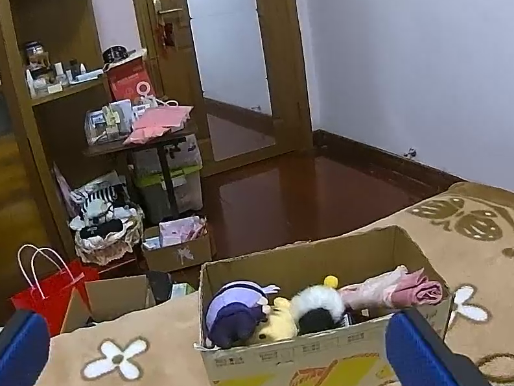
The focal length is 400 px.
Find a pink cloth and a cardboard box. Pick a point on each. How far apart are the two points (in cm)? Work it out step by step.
Pink cloth: pixel (153, 122), depth ≈ 127.0 cm
Cardboard box: pixel (337, 362), depth ≈ 34.1 cm
Difference across the image ≈ 51.0 cm
Depth difference = 127.0 - 34.1 = 92.9 cm
Straight-line distance = sqrt(difference across the image^2 + depth difference^2) = sqrt(51.0^2 + 92.9^2) = 106.0 cm
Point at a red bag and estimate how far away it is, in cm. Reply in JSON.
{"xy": [48, 295], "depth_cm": 93.6}
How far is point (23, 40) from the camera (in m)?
1.31
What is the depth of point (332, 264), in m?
0.46
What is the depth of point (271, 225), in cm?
168.4
